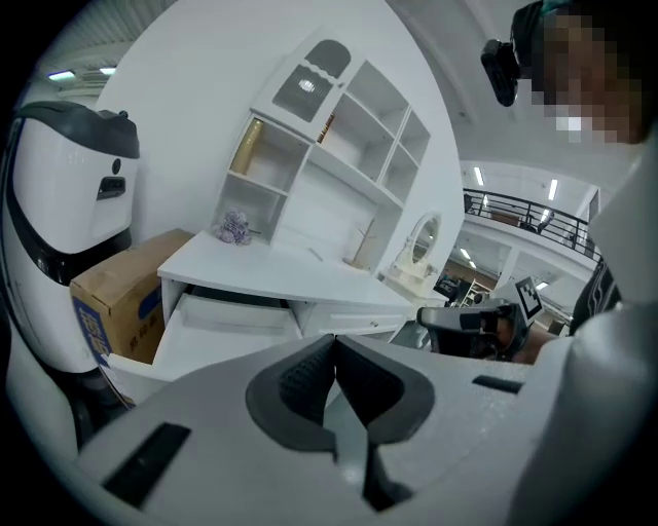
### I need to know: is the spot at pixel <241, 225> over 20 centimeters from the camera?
yes

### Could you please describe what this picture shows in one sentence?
A wide-angle view from behind a dark gripper shows a white desk with shelves and an open drawer, a cardboard box and a white and black machine on the left, and a partly visible person with a blurred face on the right.

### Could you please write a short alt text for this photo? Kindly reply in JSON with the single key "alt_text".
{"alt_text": "Fisheye view past a dark gripper towards white furniture with shelves and a drawer, in a bright indoor space."}

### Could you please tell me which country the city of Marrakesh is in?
Marrakesh is in Morocco.

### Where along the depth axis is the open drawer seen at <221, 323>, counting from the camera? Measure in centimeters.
40.0 centimeters

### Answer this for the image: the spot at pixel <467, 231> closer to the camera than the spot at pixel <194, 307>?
no

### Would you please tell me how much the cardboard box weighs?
Sorry, I can't tell its weight.

